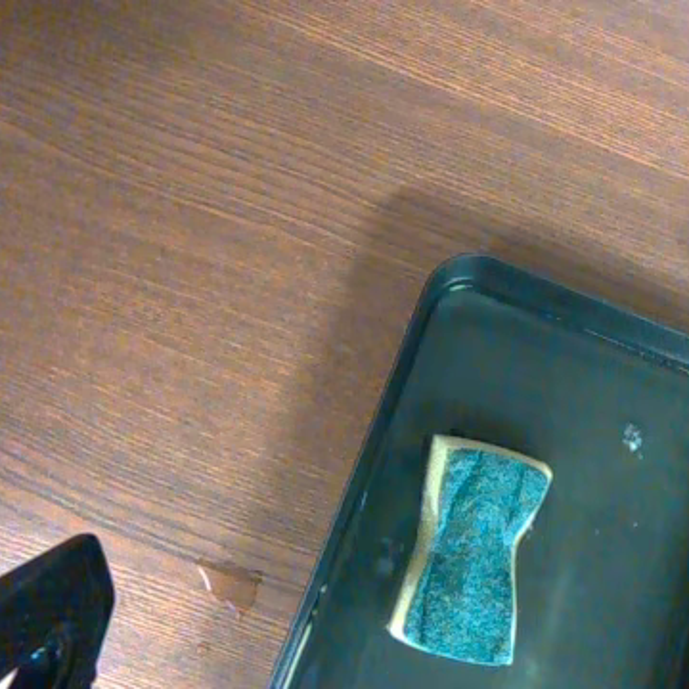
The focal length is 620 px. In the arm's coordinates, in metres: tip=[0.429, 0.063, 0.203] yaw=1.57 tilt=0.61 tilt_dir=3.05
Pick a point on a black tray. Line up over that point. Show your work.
Black tray: at (536, 372)
Where the gripper would land: (391, 479)
Error right in the image ≈ 0.072 m
Error up in the image ≈ 0.054 m
Image right, in the arm's axes = (cos(yaw), sin(yaw)) = (cos(1.57), sin(1.57)) = (0.001, 1.000)
Image up, in the arm's axes = (-sin(yaw), cos(yaw)) = (-1.000, 0.001)
Move = error right × image right + error up × image up = 0.072 × (0.001, 1.000) + 0.054 × (-1.000, 0.001) = (-0.054, 0.072) m
Target = tip + move = (0.429, 0.063) + (-0.054, 0.072) = (0.375, 0.135) m
Length of the move = √((-0.054)² + 0.072²) = 0.090 m
Lined up before moving (within 0.02 m)? 0.090 ≥ 0.02, so no
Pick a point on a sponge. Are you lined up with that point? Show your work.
Sponge: at (485, 485)
Where the gripper would land: (391, 479)
Error right in the image ≈ 0.041 m
Error up in the image ≈ 0.000 m
Image right, in the arm's axes = (cos(yaw), sin(yaw)) = (cos(1.57), sin(1.57)) = (0.001, 1.000)
Image up, in the arm's axes = (-sin(yaw), cos(yaw)) = (-1.000, 0.001)
Move = error right × image right + error up × image up = 0.041 × (0.001, 1.000) + 0.000 × (-1.000, 0.001) = (0.000, 0.041) m
Target = tip + move = (0.429, 0.063) + (0.000, 0.041) = (0.429, 0.104) m
Length of the move = √(0.000² + 0.041²) = 0.041 m
Lined up (within 0.02 m)? 0.041 ≥ 0.02, so no
